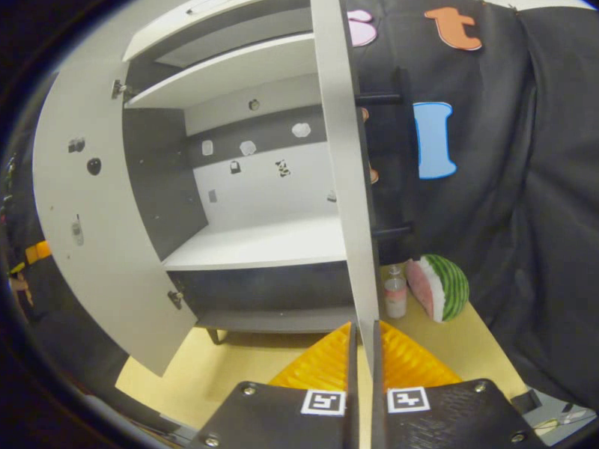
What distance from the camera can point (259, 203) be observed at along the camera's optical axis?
55.5cm

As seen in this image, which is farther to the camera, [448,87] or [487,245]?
[487,245]

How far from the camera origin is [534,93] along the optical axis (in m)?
0.29

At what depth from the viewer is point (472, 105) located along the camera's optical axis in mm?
398

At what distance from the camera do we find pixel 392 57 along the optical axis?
1.390ft

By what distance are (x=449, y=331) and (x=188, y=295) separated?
565 mm

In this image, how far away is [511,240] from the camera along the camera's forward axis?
511mm

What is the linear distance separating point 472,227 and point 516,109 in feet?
1.34

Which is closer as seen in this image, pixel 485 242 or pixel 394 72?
pixel 394 72

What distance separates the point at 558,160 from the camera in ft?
0.97

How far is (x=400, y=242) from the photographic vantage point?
2.073 ft

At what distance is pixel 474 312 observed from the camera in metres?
0.40

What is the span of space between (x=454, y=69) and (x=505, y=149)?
26.7cm

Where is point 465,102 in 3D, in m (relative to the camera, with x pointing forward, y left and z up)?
(0.402, -0.372, 0.345)

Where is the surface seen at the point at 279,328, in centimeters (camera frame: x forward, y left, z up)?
(44.0, 5.0, -23.1)

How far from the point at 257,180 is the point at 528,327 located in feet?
3.25
